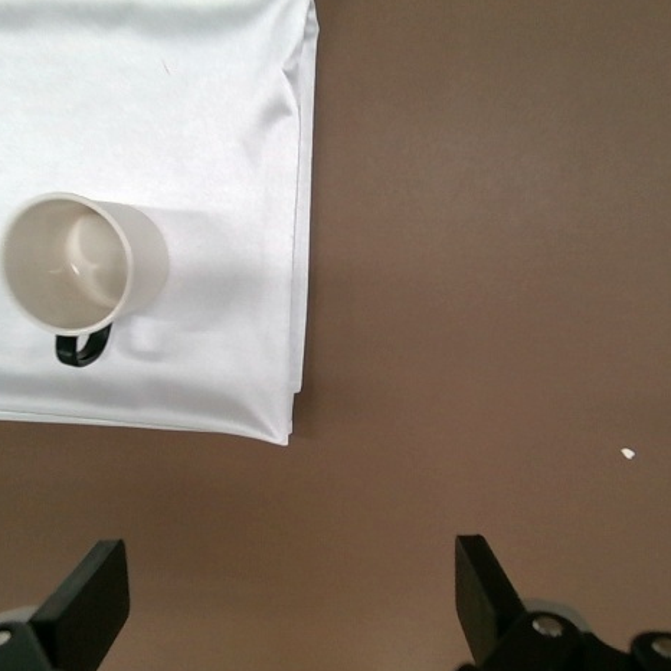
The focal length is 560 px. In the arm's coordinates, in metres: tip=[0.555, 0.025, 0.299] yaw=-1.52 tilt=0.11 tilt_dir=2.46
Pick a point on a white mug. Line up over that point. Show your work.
White mug: at (85, 261)
Where the gripper would land: (339, 343)
Offset right in the image ≈ -0.206 m
Offset up in the image ≈ 0.069 m
Image right, in the arm's axes = (cos(yaw), sin(yaw)) = (cos(-1.52), sin(-1.52)) = (0.051, -0.999)
Image up, in the arm's axes = (-sin(yaw), cos(yaw)) = (0.999, 0.051)
Move = offset right × image right + offset up × image up = -0.206 × (0.051, -0.999) + 0.069 × (0.999, 0.051) = (0.058, 0.209) m
Goal = tip + move = (0.555, 0.025) + (0.058, 0.209) = (0.613, 0.234) m
Length of the move = √(0.058² + 0.209²) = 0.217 m
Already lined up (within 0.02 m)? 0.217 ≥ 0.02, so no
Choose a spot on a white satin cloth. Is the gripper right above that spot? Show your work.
White satin cloth: at (161, 102)
Where the gripper would land: (339, 343)
Offset right in the image ≈ -0.133 m
Offset up in the image ≈ 0.188 m
Image right, in the arm's axes = (cos(yaw), sin(yaw)) = (cos(-1.52), sin(-1.52)) = (0.051, -0.999)
Image up, in the arm's axes = (-sin(yaw), cos(yaw)) = (0.999, 0.051)
Move = offset right × image right + offset up × image up = -0.133 × (0.051, -0.999) + 0.188 × (0.999, 0.051) = (0.181, 0.142) m
Goal = tip + move = (0.555, 0.025) + (0.181, 0.142) = (0.736, 0.167) m
Length of the move = √(0.181² + 0.142²) = 0.230 m
Lined up (within 0.02 m)? 0.230 ≥ 0.02, so no
